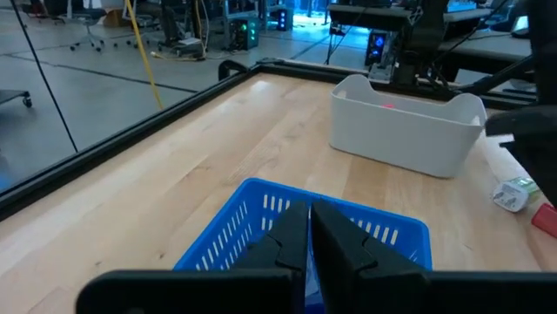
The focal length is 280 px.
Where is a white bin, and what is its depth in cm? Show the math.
Position in the image: (411, 133)
Edge pixels: (330, 113), (476, 139)
Size in the image = √((476 − 330)² + (139 − 113)²) = 148 px
Actual size ≈ 18.2 cm
Distance = focal length × actual size / size in the image = 280 × 18.2 / 148 = 34.4 cm
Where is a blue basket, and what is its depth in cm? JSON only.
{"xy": [262, 199], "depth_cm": 26.4}
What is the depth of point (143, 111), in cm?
240.3
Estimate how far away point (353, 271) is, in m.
0.061
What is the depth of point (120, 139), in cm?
40.5
